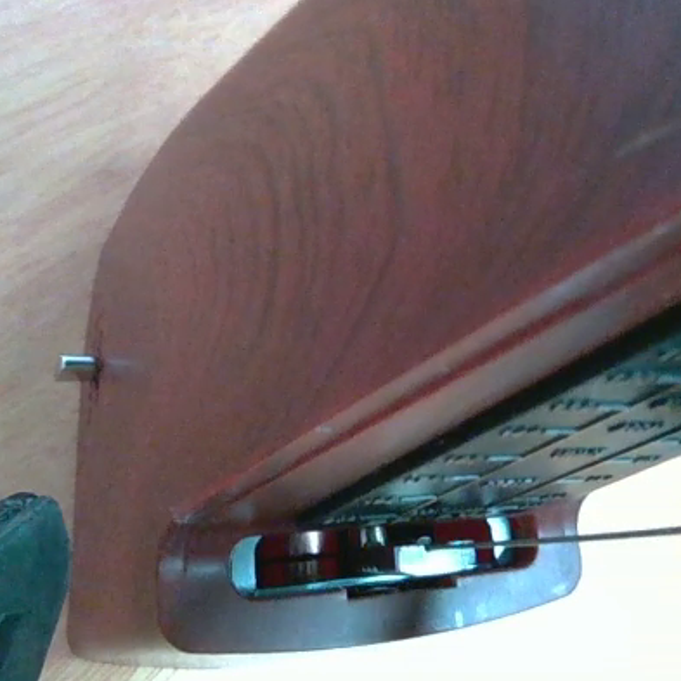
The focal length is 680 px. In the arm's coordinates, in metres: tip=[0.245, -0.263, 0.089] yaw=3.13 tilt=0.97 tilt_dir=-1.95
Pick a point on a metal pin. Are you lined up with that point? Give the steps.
Metal pin: pixel (75, 369)
Where the gripper would land if it went straight down: (378, 537)
Offset right in the picture: about -0.041 m
Offset up in the picture: about 0.036 m
Picture right, in the arm's axes = (cos(yaw), sin(yaw)) = (cos(3.13), sin(3.13)) = (-1.000, 0.012)
Picture up, in the arm's axes = (-sin(yaw), cos(yaw)) = (-0.012, -1.000)
Move = offset right * picture right + offset up * picture up = -0.041 * (-1.000, 0.012) + 0.036 * (-0.012, -1.000) = (0.041, -0.036) m
New position = tip + move = (0.245, -0.263) + (0.041, -0.036) = (0.286, -0.299) m
Distance to move = sqrt(0.041^2 + (-0.036)^2) = 0.055 m
Lined up (within 0.02 m)? 0.055 >= 0.02, so no
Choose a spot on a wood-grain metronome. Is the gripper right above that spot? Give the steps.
Wood-grain metronome: pixel (560, 198)
Where the gripper would land if it went straight down: (378, 537)
Offset right in the picture: about -0.016 m (measured parallel to the ground, though from here the point appears right of the landing spot)
Offset up in the picture: about 0.019 m
Picture right, in the arm's axes = (cos(yaw), sin(yaw)) = (cos(3.13), sin(3.13)) = (-1.000, 0.012)
Picture up, in the arm's axes = (-sin(yaw), cos(yaw)) = (-0.012, -1.000)
Move = offset right * picture right + offset up * picture up = -0.016 * (-1.000, 0.012) + 0.019 * (-0.012, -1.000) = (0.016, -0.019) m
New position = tip + move = (0.245, -0.263) + (0.016, -0.019) = (0.261, -0.282) m
Distance to move = sqrt(0.016^2 + (-0.019)^2) = 0.025 m
Lined up (within 0.02 m)? 0.025 >= 0.02, so no
